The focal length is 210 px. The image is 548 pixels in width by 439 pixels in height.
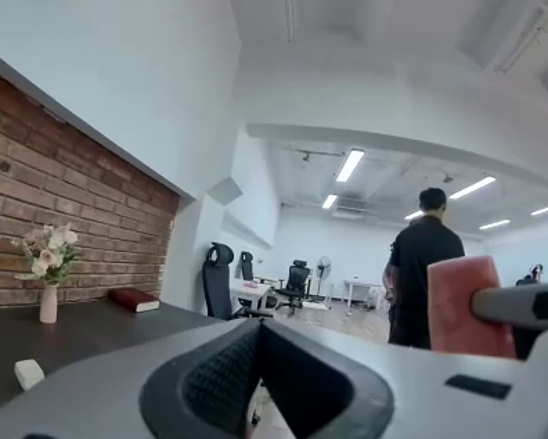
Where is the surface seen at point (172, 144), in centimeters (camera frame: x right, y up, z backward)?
(-55.7, 41.4, -102.5)

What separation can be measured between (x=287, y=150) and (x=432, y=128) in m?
2.56

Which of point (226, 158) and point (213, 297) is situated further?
point (226, 158)

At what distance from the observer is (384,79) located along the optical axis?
5.153ft

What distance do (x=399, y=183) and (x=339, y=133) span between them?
353.5 centimetres

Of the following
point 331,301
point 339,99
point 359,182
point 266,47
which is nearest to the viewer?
point 339,99

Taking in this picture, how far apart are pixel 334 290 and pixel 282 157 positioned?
3.48 metres

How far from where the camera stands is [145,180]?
103.9cm

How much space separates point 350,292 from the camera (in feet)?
16.77

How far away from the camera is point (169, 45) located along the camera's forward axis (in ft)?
2.60

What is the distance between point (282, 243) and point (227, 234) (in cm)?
291.0

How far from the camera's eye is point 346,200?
17.774ft

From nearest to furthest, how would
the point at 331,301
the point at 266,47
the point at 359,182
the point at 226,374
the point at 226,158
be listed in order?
the point at 226,374
the point at 226,158
the point at 266,47
the point at 359,182
the point at 331,301

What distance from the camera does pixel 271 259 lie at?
17.364ft

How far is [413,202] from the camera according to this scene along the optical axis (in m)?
5.08

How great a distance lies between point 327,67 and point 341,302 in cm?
503.5

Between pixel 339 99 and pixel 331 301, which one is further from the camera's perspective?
pixel 331 301

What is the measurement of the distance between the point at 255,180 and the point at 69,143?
2.49 metres

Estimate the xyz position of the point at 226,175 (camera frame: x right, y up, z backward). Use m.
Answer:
(-0.334, 0.313, -1.413)

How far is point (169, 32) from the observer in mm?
761

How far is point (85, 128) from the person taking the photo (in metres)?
0.54

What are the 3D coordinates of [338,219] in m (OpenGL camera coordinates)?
(1.700, -0.004, -5.402)

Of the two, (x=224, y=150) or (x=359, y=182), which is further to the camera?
(x=359, y=182)
